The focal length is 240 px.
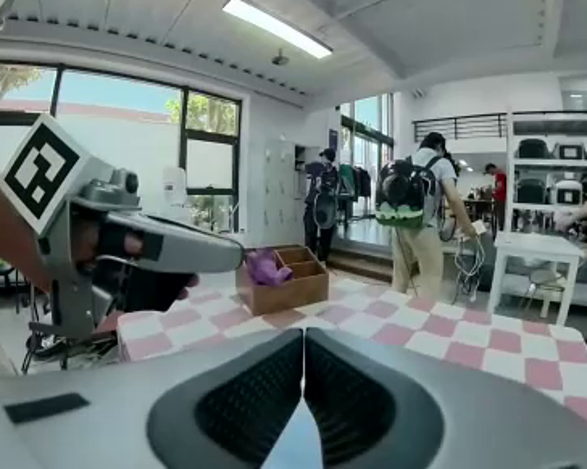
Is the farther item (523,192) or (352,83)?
(352,83)

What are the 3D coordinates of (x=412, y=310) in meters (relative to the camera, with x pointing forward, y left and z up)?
(0.533, -0.278, -0.185)

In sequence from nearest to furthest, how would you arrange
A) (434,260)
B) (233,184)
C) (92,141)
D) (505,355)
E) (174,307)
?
(505,355) → (174,307) → (434,260) → (92,141) → (233,184)

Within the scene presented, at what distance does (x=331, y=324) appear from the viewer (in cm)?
49.1

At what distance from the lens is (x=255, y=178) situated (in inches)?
138.33

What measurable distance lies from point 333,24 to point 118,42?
2440 mm

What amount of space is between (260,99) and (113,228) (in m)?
4.108

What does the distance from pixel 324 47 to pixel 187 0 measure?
1439 mm

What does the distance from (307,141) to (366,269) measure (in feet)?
8.859

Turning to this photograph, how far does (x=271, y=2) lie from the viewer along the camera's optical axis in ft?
5.672

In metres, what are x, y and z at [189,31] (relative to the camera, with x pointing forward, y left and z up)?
(2.114, 1.225, 2.267)

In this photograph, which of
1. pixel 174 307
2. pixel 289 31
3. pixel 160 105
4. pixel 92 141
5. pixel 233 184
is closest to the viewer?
pixel 174 307

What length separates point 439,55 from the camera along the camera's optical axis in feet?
7.544

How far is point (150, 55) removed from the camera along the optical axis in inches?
89.51

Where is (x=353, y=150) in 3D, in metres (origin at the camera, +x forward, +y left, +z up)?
(5.409, -1.424, 1.975)

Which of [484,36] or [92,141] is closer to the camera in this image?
[484,36]

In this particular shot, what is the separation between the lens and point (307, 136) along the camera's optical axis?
438.6 centimetres

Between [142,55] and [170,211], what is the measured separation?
1.945 m

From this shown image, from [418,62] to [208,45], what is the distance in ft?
9.103

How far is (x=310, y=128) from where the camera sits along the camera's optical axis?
14.452ft

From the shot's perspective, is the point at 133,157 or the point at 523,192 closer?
the point at 523,192

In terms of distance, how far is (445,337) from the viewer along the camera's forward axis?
0.410 metres

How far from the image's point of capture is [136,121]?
8.946ft
